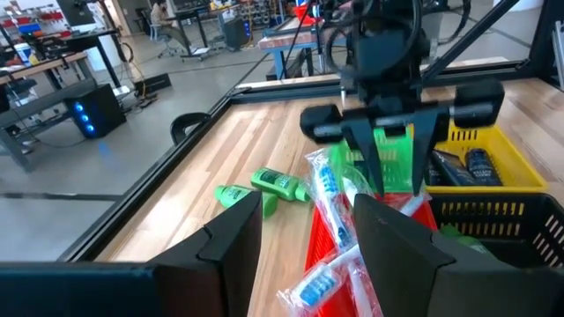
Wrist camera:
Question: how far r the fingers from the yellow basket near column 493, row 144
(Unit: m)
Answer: 0.377 metres

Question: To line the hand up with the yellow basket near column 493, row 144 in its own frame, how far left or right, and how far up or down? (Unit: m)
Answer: right 0.266 metres, down 0.052 metres

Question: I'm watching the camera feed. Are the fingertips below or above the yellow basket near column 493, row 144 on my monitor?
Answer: below

